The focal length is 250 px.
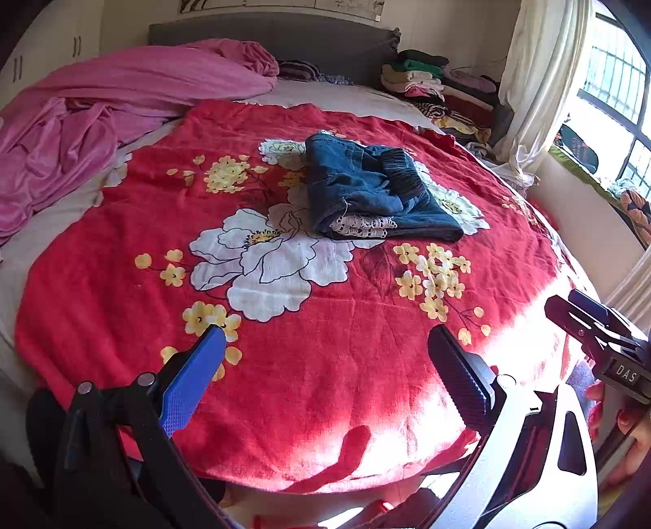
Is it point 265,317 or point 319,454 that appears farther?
point 265,317

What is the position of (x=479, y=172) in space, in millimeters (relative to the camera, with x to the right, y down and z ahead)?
(391, -221, 523)

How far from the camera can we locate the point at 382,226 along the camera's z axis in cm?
24.8

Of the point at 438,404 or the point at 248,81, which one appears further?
the point at 248,81

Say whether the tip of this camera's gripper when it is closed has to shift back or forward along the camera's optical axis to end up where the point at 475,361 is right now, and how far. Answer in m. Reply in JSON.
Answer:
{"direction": "back", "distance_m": 0.054}

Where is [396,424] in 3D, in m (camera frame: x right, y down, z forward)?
(0.052, 0.118, 0.147)

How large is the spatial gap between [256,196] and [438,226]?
0.702 feet

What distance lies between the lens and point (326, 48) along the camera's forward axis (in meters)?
1.462

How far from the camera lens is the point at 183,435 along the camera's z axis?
113 millimetres

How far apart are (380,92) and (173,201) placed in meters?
1.730

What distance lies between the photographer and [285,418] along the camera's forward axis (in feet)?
0.456

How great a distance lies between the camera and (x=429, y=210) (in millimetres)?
304

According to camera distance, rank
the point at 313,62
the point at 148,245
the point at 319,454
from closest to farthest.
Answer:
the point at 319,454 < the point at 148,245 < the point at 313,62

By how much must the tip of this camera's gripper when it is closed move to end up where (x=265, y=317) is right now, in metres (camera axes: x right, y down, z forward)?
(-0.044, 0.008, 0.050)

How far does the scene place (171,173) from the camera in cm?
29.0

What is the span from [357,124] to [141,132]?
56.2cm

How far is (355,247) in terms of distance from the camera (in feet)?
0.790

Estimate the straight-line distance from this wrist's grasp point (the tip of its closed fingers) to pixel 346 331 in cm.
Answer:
6.0

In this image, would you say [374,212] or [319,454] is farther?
[374,212]

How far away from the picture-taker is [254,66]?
2.684 ft

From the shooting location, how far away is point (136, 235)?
201 mm

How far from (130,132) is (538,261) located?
2.907ft

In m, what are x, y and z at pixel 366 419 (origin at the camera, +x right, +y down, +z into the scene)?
(0.029, 0.110, 0.146)

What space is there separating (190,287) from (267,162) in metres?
0.227

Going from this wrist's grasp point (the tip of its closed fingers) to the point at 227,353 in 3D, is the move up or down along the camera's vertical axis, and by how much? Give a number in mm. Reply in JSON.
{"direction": "down", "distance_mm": 32}

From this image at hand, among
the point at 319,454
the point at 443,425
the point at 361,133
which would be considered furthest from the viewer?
the point at 361,133

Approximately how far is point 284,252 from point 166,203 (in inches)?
6.70
